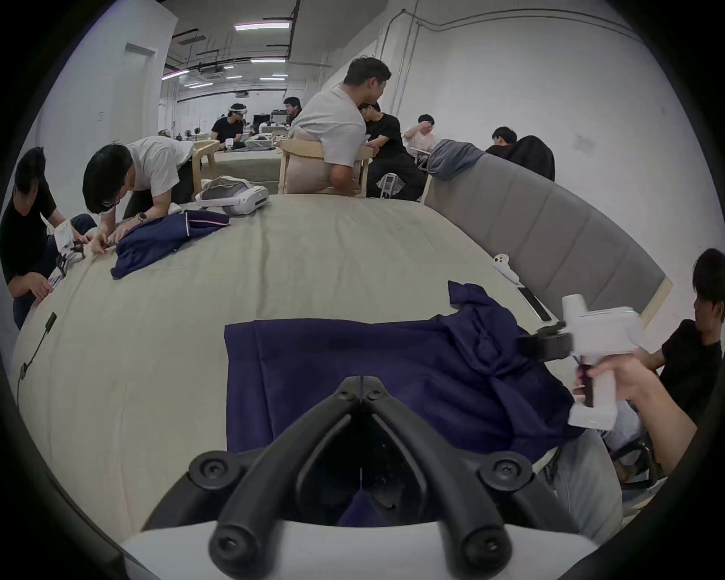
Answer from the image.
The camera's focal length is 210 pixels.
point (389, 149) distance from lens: 1873 mm.
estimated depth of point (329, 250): 552 mm.
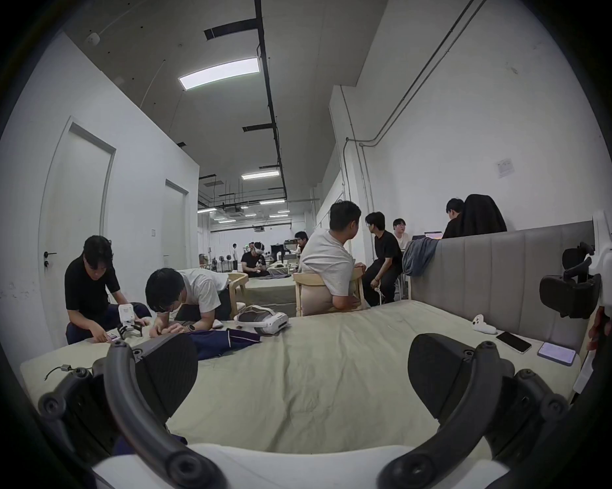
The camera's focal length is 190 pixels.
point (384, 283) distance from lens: 2076 mm.
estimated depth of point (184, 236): 3218 mm.
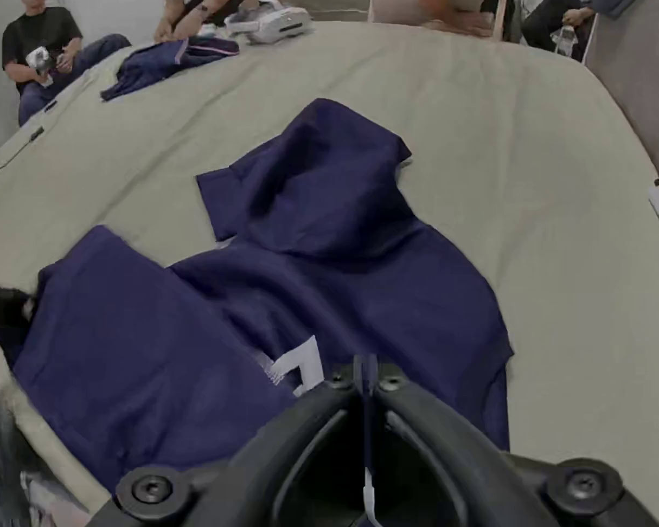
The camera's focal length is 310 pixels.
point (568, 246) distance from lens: 262 mm.
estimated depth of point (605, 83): 451 mm.
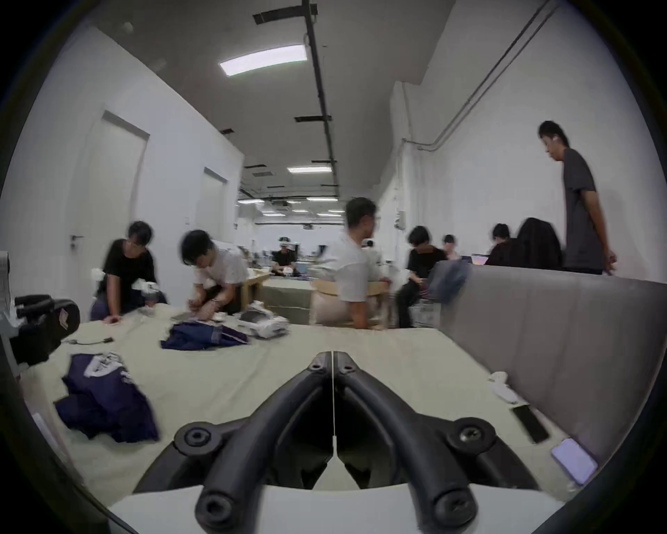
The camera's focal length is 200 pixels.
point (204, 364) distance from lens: 544 mm.
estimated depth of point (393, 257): 4899 mm.
